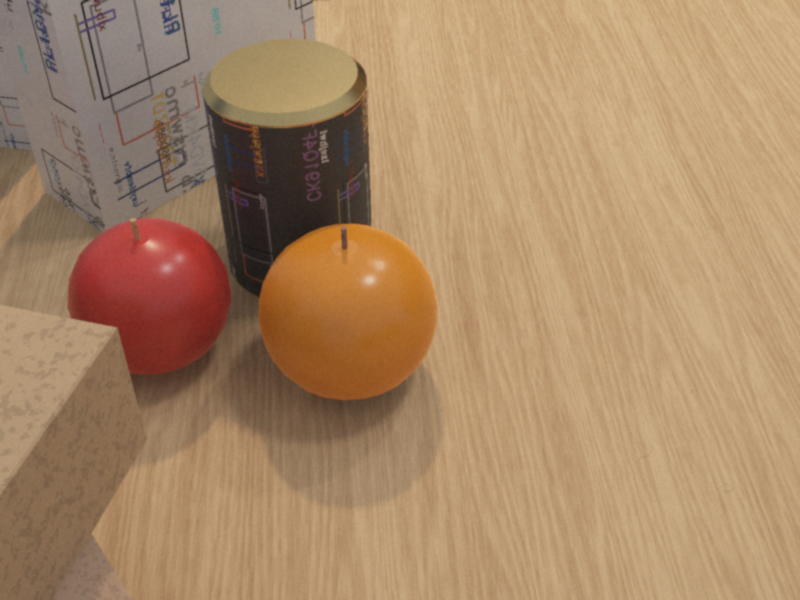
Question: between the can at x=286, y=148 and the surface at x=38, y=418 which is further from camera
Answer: the can at x=286, y=148

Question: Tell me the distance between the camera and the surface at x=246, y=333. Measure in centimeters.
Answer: 49.3 centimeters

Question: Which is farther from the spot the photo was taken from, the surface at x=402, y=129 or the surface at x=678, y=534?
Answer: the surface at x=402, y=129

